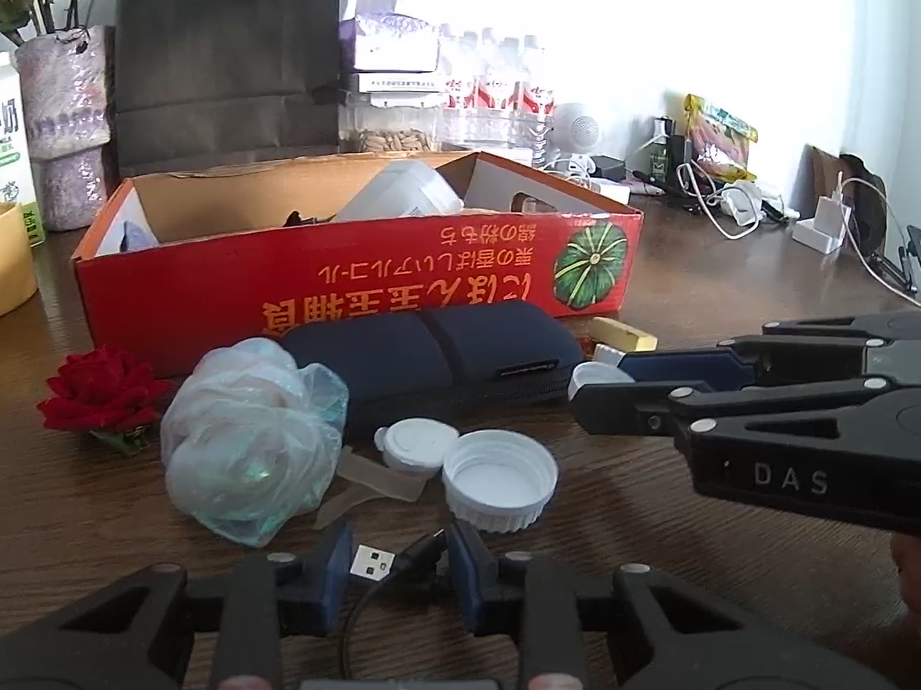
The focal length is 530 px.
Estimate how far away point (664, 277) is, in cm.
41.3
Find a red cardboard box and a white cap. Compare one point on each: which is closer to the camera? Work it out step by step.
Red cardboard box: at (225, 277), depth: about 23.3 cm
White cap: at (414, 444), depth: about 19.8 cm
Depths: 19.8 < 23.3
Closer to the camera: white cap
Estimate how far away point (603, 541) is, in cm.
17.8
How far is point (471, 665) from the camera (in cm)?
13.9
